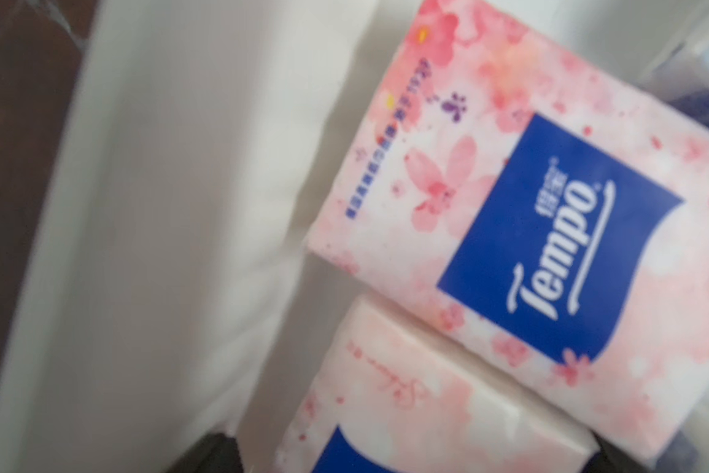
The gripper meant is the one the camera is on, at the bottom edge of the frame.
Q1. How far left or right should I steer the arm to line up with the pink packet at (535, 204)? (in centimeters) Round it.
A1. 2 cm right to line up with the pink packet at (535, 204).

